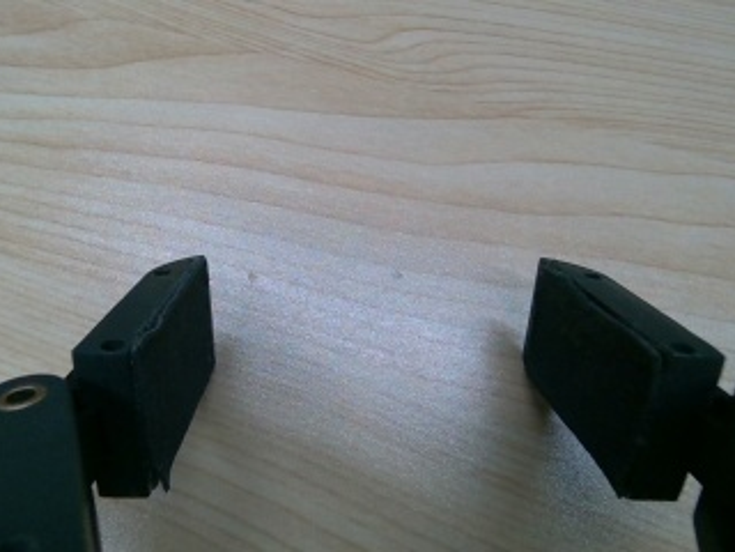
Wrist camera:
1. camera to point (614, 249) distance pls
I'd say 12.2 cm.
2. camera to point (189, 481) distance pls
I'd say 9.1 cm.
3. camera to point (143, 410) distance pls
I'd say 6.3 cm.
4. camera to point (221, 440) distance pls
I'd say 9.5 cm.
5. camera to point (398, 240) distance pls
I'd say 12.0 cm.
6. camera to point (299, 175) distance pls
I'd say 12.7 cm.
